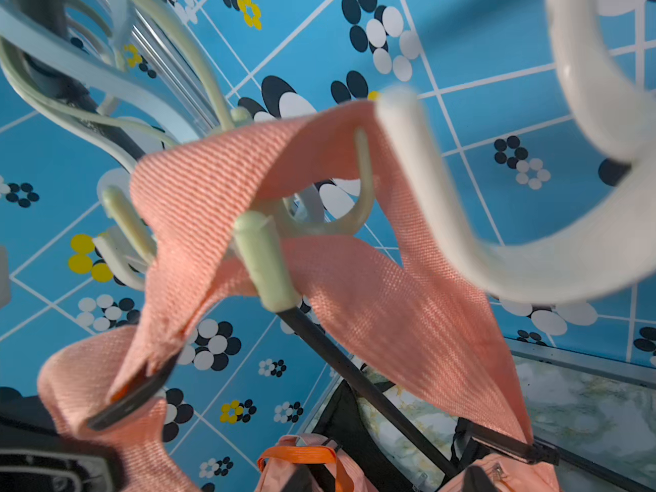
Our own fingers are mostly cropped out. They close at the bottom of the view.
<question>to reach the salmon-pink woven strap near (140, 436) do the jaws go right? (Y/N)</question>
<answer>N</answer>
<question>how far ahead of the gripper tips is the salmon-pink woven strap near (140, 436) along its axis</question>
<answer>0.030 m</answer>
